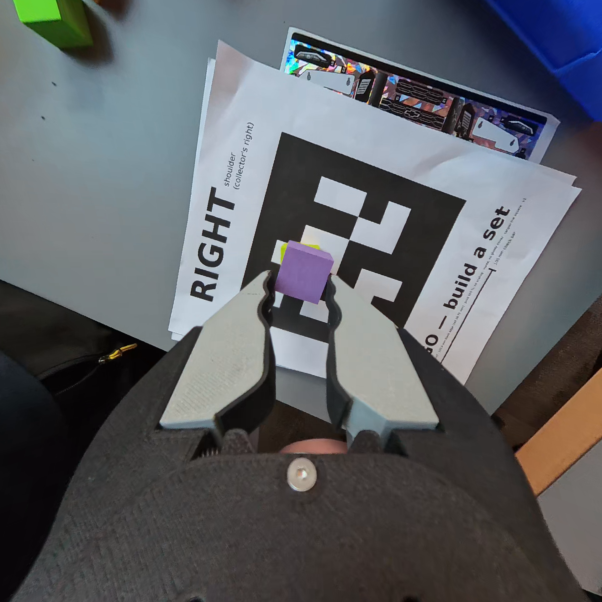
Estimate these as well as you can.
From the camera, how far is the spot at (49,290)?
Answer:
8.8 inches.
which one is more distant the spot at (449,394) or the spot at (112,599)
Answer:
The more distant is the spot at (449,394).
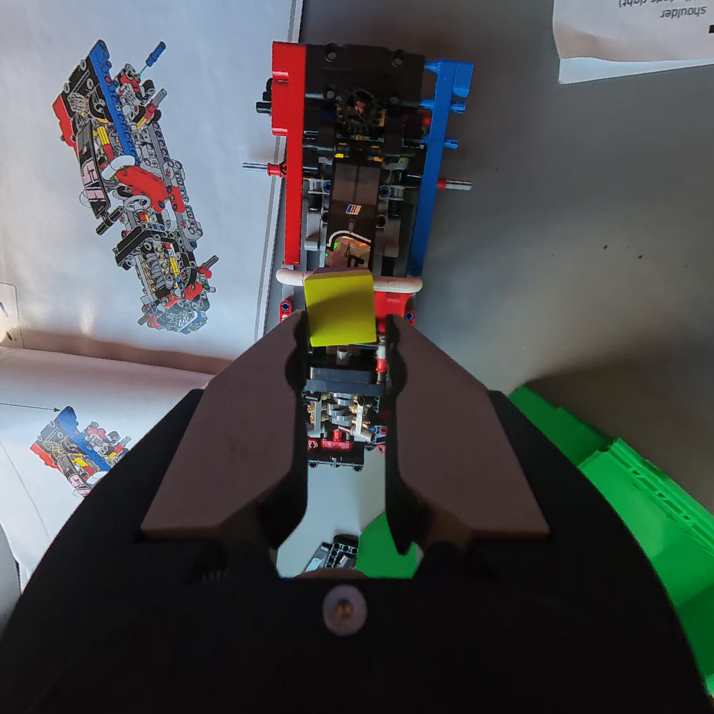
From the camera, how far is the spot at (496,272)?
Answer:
10.0 inches.
